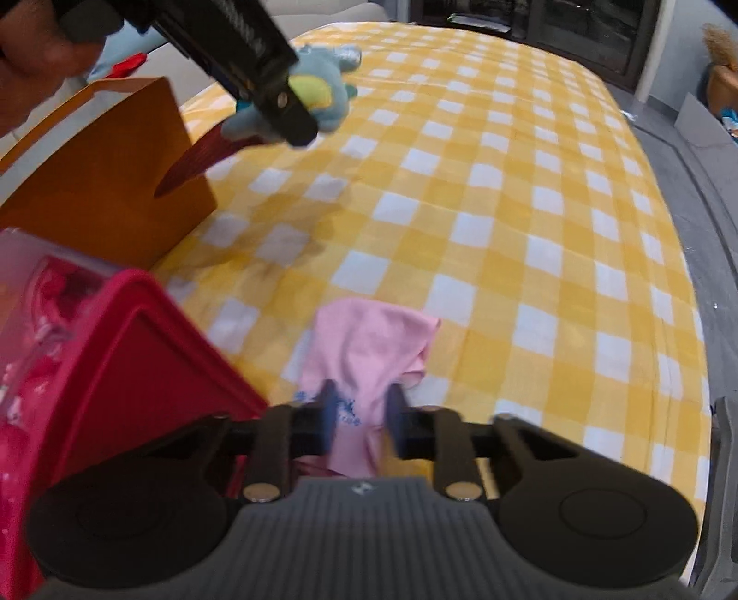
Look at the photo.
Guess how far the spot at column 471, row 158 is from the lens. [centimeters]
26.6 centimeters

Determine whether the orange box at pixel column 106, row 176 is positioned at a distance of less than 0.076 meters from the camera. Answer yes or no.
no

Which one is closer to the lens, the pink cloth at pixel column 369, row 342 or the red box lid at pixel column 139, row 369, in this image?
the red box lid

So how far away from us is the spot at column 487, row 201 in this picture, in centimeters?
23.7 centimeters

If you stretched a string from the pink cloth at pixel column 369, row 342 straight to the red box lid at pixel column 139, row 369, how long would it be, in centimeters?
10.3 centimeters

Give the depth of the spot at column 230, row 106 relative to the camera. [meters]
0.343 meters

